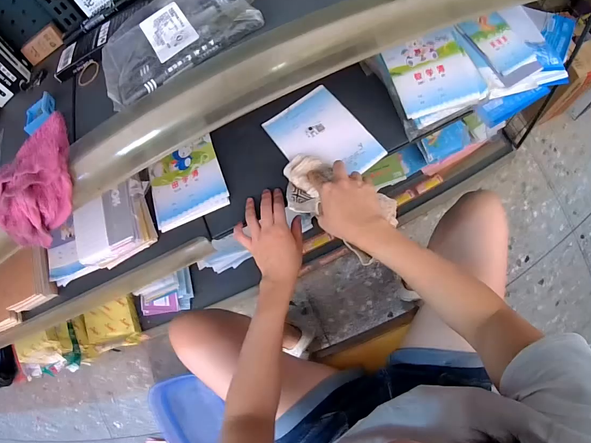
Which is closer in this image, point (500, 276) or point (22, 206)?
point (22, 206)

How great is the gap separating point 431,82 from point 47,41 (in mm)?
615

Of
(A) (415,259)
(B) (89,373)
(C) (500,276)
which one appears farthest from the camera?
(B) (89,373)

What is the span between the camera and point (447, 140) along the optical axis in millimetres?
920

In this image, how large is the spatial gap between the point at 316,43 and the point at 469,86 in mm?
402

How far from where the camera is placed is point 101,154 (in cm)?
23.9

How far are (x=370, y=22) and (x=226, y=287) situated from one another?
872mm

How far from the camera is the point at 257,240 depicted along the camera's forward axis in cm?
51.2

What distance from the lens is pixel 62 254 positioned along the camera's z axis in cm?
57.8

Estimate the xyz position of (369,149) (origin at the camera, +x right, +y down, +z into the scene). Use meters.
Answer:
(0.127, -0.122, 0.548)

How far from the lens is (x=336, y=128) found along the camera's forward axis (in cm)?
56.4

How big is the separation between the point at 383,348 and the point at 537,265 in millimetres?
815

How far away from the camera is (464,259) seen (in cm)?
51.7

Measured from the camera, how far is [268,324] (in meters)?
0.45

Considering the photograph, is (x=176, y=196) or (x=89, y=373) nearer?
(x=176, y=196)

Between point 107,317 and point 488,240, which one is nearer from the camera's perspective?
point 488,240

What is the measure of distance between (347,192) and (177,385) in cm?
96.6

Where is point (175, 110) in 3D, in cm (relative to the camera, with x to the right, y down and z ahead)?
(-9.5, -8.6, 23.7)

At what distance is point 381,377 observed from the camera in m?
0.52

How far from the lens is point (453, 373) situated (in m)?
0.47

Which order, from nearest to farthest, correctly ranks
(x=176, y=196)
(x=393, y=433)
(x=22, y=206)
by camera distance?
(x=22, y=206), (x=393, y=433), (x=176, y=196)

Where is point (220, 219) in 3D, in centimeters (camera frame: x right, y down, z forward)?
(-13.1, -0.3, 56.3)

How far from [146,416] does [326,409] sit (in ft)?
3.08
